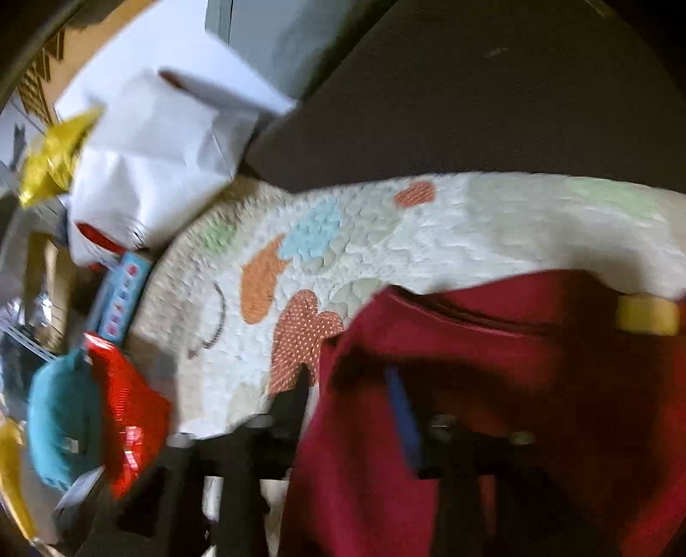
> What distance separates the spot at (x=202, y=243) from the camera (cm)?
about 42.1 cm
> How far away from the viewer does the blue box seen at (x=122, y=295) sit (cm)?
about 39.3 cm
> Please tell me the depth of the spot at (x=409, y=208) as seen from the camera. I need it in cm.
about 20.9 cm
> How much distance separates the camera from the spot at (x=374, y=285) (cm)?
about 19.6 cm
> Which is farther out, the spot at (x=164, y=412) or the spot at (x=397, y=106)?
the spot at (x=164, y=412)
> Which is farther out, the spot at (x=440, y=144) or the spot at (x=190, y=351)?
the spot at (x=190, y=351)
